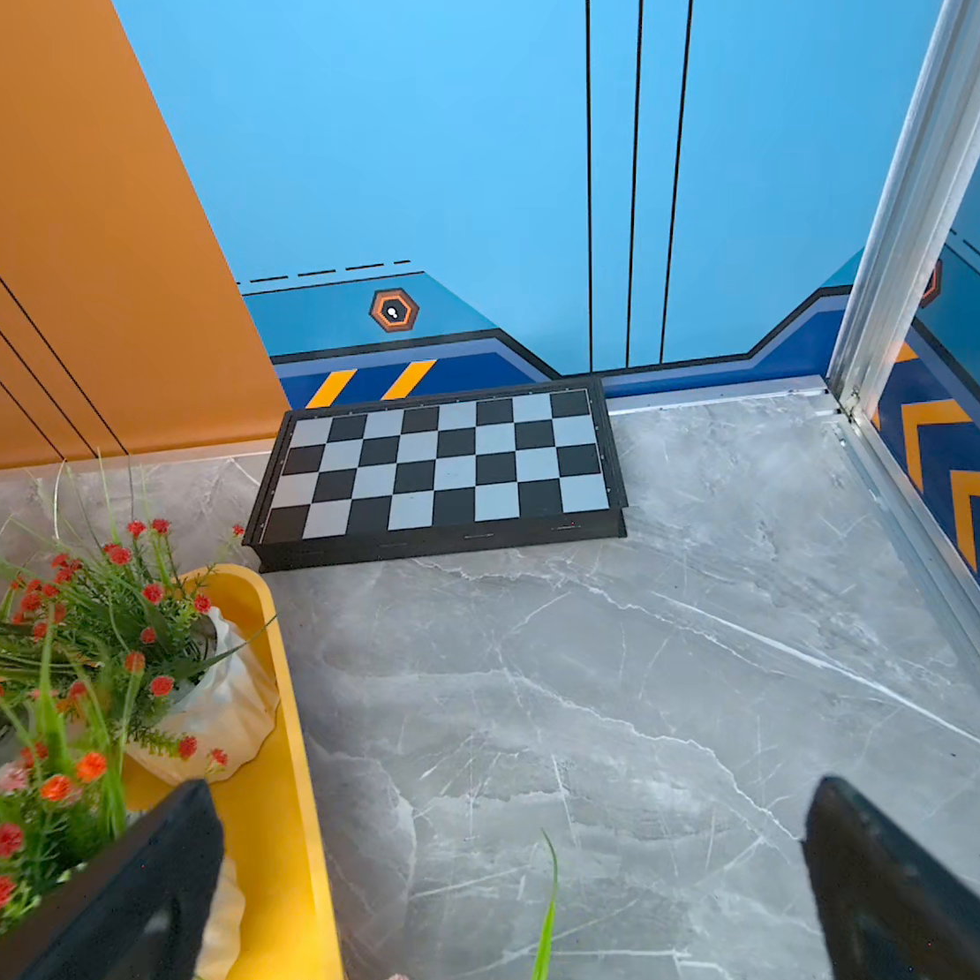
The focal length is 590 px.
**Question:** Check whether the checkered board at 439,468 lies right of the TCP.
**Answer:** nope

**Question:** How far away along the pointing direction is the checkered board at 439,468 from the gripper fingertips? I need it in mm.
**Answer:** 406

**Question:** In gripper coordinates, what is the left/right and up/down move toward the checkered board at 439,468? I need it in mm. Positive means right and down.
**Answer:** (-67, 142)

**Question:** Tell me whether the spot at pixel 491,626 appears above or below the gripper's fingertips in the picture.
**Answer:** above

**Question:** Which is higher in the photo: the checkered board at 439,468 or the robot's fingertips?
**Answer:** the checkered board at 439,468

